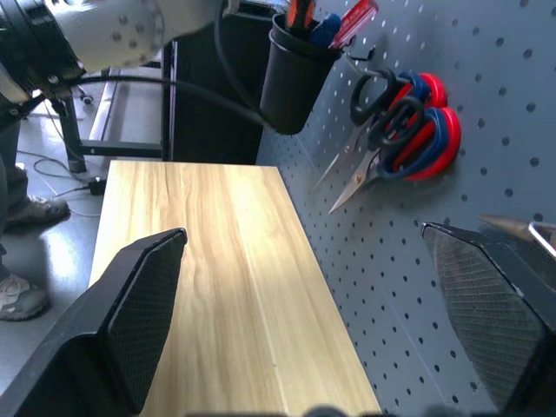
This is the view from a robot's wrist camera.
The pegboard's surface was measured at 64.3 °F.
### Along the viewing direction, how far away is the black-handled scissors at (383, 95), in centimetres? Answer in a sentence.
As far as I can tell, the black-handled scissors at (383, 95) are 28.4 cm from the camera.

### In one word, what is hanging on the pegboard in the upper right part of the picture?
Scissors

### What's the distance from my viewpoint to the point at (301, 13), in centimetres? Answer in a sentence.
The picture puts the point at (301, 13) at a depth of 32.0 cm.

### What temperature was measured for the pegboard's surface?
64.3 °F

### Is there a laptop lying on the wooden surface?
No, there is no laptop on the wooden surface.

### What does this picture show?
A gripper's two dark fingers reach over a light wooden surface beside a grey pegboard hung with scissors and a black cup of tools.

